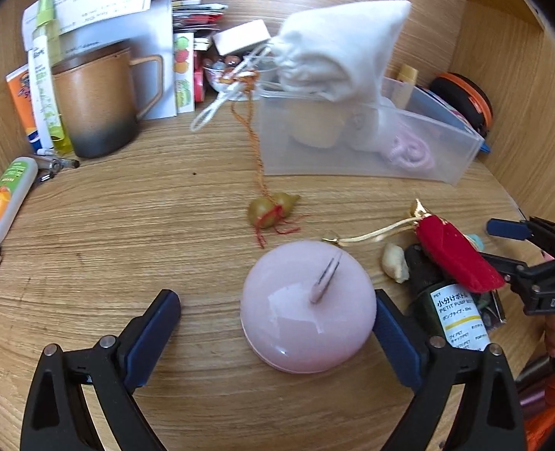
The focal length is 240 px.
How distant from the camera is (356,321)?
3.28 inches

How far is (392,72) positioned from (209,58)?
0.360 m

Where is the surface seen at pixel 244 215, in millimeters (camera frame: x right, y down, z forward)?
(-23, -7, 163)

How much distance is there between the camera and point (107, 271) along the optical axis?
0.118m

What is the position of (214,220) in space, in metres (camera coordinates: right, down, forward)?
(-0.043, -0.003, 0.156)

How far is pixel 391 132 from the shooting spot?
0.568 ft

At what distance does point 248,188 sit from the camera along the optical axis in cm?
18.1

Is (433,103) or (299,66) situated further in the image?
(433,103)

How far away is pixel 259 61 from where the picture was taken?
9.42 inches

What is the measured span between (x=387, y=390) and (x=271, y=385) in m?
0.064

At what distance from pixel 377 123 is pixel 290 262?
0.139 meters

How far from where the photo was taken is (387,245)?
5.99 inches

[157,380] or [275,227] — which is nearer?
[157,380]

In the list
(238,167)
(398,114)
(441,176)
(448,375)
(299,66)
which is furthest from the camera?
(441,176)

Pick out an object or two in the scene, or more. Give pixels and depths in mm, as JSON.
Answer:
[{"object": "dark green bottle", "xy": [453, 312], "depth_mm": 85}, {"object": "white cloth bag", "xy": [335, 51], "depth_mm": 99}, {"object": "small gold gourd charm", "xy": [273, 210], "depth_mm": 147}, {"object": "brown mug", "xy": [93, 109], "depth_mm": 148}]

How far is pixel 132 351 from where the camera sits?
60 millimetres

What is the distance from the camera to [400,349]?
0.071 m

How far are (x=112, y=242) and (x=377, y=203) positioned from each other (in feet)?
0.687
